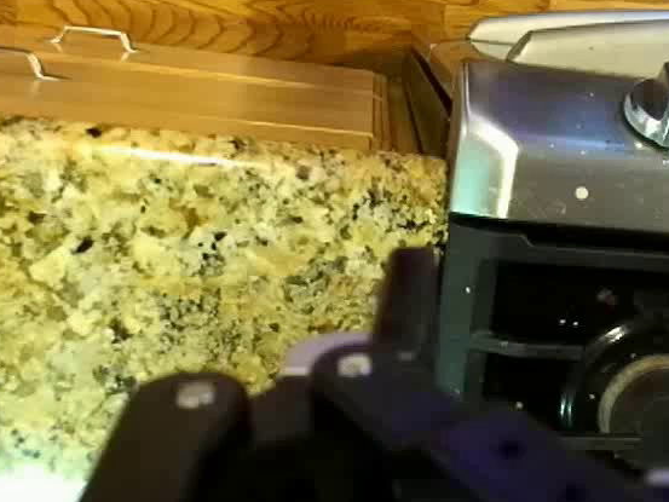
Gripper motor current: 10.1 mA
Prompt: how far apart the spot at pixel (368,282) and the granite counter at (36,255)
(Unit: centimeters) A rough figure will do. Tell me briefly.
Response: About 18 centimeters.

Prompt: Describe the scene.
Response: This is a kitchen seen from above, with a speckled yellow, tan and black stone countertop beside a stainless steel and black stove. Wooden cabinetry with metal handles and a wood floor are at the top. Dark, blurry gripper parts fill the bottom of the view.

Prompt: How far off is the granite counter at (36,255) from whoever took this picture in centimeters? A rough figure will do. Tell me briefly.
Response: Close to 54 centimeters.

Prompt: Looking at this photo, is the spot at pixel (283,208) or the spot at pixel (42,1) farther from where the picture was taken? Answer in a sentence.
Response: I think the spot at pixel (42,1).

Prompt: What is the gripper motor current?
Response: 10.1 mA

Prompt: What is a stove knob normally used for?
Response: It is turned to adjust the heat of a burner or oven.

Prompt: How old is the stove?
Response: Can't tell from the photo.

